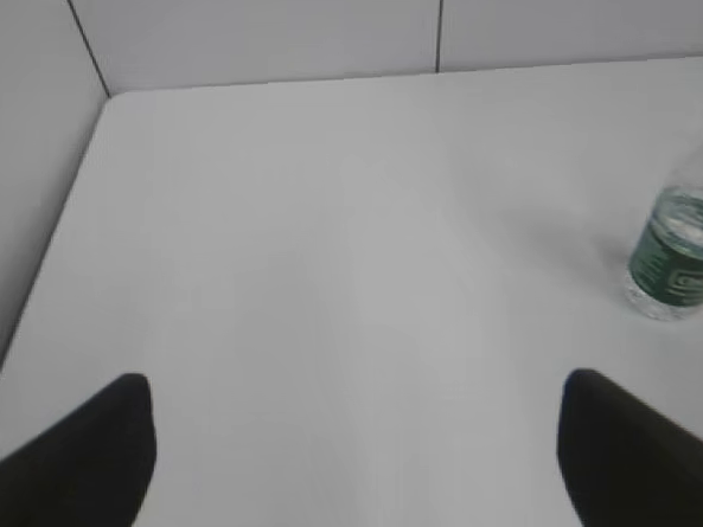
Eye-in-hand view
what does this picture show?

a mostly empty white surface with pale panels around it, a bottle at the right edge, and two dark gripper fingers at the bottom corners.

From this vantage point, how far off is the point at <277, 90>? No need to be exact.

69 cm

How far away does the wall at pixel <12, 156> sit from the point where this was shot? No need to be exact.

51 cm

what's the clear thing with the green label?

it's a plastic bottle, partly cut off by the edge of the photo.

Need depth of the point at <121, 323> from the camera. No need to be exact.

48 cm

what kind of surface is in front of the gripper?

a plain white flat surface

